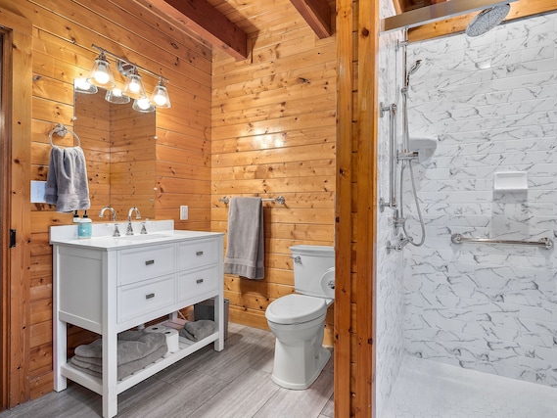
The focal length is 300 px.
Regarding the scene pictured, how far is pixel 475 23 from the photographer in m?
1.39

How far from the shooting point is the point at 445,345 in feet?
7.05

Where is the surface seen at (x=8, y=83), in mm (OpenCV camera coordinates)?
(-1467, -681, 1683)

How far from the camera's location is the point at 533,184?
6.19ft

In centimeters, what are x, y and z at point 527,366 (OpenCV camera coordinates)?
(161, 102, 191)

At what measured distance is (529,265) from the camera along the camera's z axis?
190cm

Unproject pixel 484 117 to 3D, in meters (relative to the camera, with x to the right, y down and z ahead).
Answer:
(1.40, -0.62, 2.02)

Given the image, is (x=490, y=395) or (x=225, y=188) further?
(x=225, y=188)

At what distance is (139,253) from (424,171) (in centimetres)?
201

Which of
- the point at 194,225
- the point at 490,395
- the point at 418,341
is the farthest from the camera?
the point at 194,225

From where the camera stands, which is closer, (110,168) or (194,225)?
(110,168)

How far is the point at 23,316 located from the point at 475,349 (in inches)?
112

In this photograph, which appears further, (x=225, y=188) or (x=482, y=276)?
(x=225, y=188)

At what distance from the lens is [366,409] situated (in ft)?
4.03

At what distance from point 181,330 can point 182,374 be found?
1.21 ft

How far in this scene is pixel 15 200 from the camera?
170cm

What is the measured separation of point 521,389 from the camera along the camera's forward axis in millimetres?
1841

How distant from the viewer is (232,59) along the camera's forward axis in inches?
115

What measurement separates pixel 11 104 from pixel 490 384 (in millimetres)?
3298

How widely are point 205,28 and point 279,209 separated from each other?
1.56 meters

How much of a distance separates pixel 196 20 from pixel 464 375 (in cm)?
318

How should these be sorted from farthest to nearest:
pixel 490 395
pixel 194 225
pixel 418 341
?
pixel 194 225 > pixel 418 341 > pixel 490 395

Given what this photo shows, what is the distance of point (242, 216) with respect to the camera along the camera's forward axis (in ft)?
8.86
